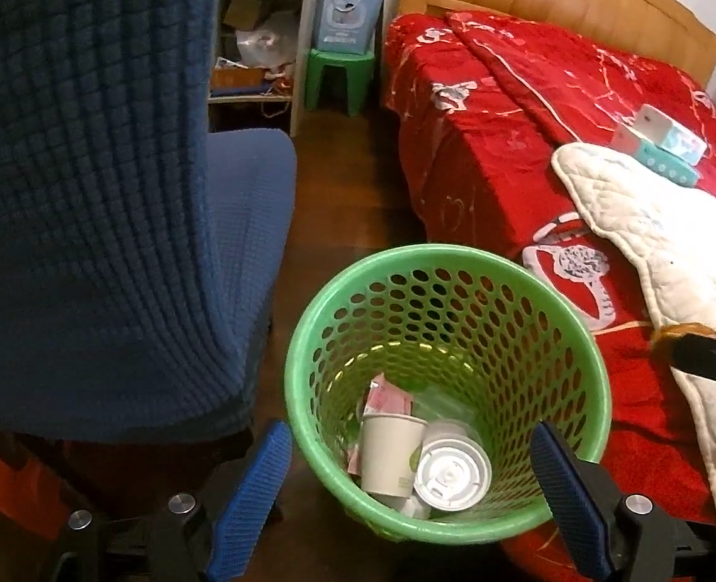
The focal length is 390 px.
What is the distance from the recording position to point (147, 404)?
244 millimetres

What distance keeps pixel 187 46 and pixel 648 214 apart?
0.465 m

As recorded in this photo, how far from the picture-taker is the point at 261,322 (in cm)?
34.1

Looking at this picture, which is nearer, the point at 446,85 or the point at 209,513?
the point at 209,513

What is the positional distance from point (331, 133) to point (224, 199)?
45.45 inches

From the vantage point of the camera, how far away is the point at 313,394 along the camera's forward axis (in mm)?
309

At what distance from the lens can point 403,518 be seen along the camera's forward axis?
0.217m

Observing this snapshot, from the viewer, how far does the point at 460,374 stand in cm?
48.6

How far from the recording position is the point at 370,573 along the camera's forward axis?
1.670 feet

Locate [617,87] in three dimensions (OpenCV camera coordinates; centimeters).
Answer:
(86.8, -74.9, 99.9)

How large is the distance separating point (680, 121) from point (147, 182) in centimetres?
172.9

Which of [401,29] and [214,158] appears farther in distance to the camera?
[401,29]

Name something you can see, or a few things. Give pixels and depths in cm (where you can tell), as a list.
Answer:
- lidded clear cup [453, 474]
- blue chair [94, 200]: 10.8 cm
- pink wrapper [384, 401]: 45.6 cm
- green stool [355, 61]: 136.1 cm
- white paper cup [390, 452]: 36.7 cm
- green mesh basket [308, 332]

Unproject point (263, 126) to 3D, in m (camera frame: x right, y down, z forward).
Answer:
(-0.387, -0.653, 1.423)

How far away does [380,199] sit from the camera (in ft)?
3.891

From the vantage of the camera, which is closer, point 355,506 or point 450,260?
point 355,506

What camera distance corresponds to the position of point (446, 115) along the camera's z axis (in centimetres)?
68.6

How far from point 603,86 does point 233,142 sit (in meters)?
1.109
